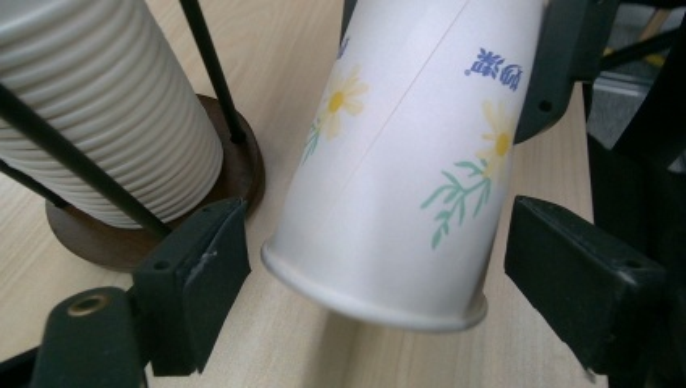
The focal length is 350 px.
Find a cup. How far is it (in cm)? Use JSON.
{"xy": [379, 243], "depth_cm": 7.9}
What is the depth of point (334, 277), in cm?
8.1
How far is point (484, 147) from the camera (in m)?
0.08
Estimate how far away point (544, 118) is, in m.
0.09
